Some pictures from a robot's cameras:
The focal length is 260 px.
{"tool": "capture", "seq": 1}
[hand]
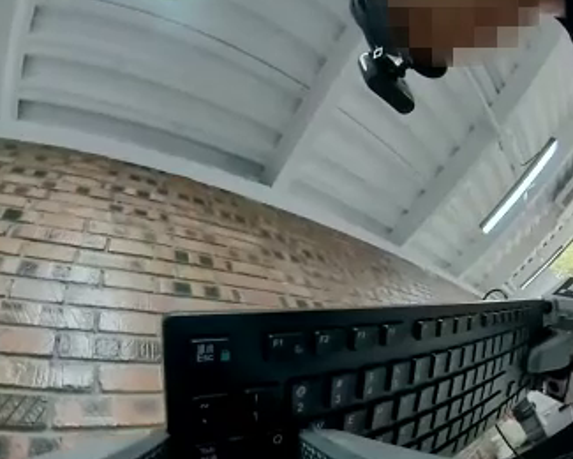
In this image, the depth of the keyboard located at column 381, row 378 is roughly 9.9 centimeters.
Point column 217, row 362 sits 7.6 centimeters from the camera.
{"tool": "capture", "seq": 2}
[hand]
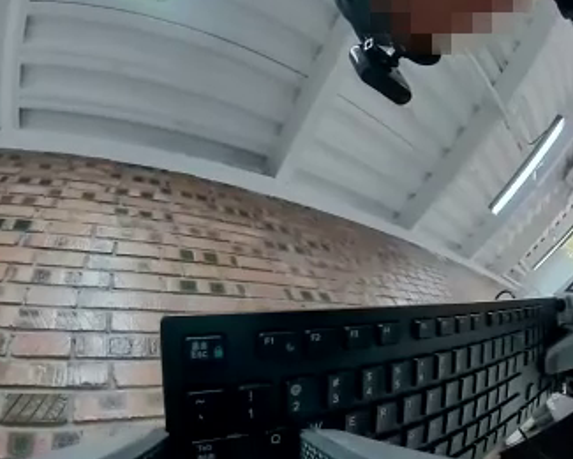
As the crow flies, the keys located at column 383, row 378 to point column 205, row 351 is 7.7 centimeters.
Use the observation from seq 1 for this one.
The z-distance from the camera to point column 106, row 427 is 26.2 centimeters.
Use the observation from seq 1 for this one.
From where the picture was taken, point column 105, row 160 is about 94.8 centimeters away.
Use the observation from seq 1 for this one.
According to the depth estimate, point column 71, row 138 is 96.9 centimeters from the camera.
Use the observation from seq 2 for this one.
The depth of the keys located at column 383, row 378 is 10.1 centimeters.
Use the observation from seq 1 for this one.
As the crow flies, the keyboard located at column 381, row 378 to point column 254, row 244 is 89.3 centimeters.
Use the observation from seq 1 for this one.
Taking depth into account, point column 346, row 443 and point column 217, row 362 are 4.9 centimeters apart.
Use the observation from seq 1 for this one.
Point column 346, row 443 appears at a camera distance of 6.5 centimeters.
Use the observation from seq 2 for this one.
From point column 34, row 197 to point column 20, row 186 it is 9.2 centimeters.
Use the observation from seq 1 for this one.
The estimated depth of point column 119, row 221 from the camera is 68.1 centimeters.
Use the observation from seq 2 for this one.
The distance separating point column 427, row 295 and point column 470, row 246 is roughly 273.2 centimeters.
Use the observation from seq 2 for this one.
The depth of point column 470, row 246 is 353.6 centimeters.
